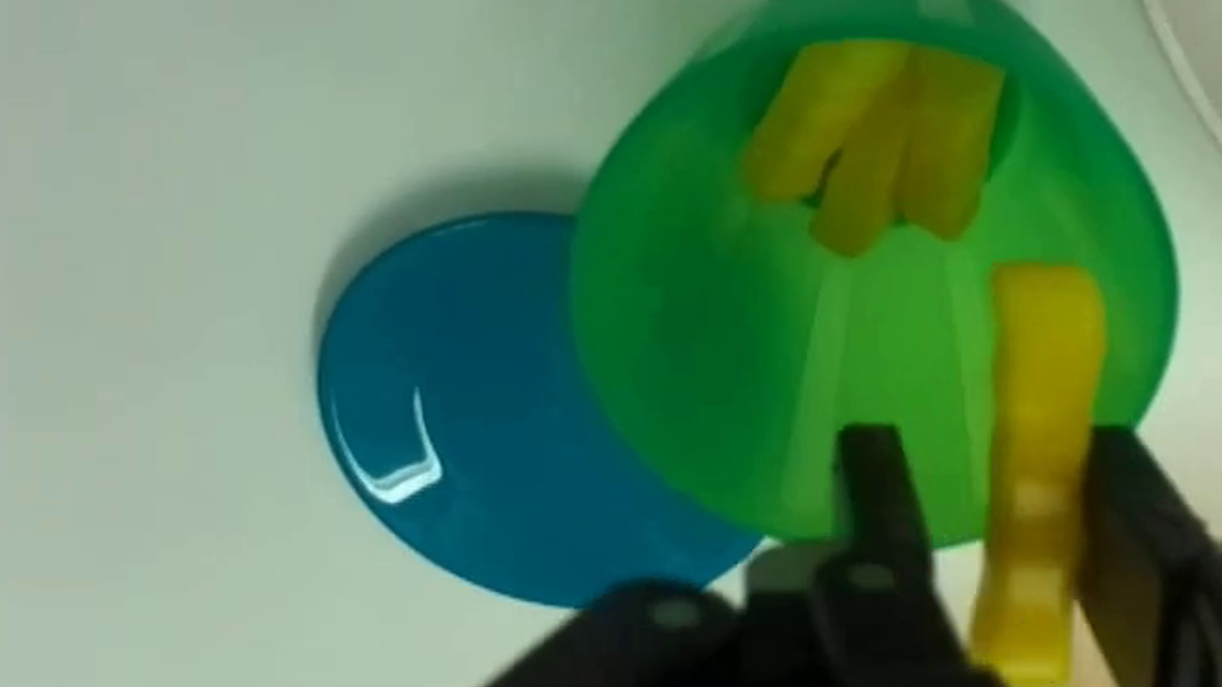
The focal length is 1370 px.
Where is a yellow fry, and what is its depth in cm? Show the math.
Location: (1045, 473)
Edges: (989, 475), (1082, 481)
Size in the image = √((1082 - 989)² + (481 - 475)²) = 93 px
Physical size ≈ 1.1 cm
Depth = focal length × physical size / size in the image = 1370 × 1.1 / 93 = 16.2 cm
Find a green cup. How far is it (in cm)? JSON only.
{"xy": [705, 324], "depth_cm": 21.0}
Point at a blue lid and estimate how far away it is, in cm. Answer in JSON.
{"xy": [481, 416], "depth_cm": 28.1}
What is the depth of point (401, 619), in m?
0.326
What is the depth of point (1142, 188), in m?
0.163
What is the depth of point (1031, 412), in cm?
16.1
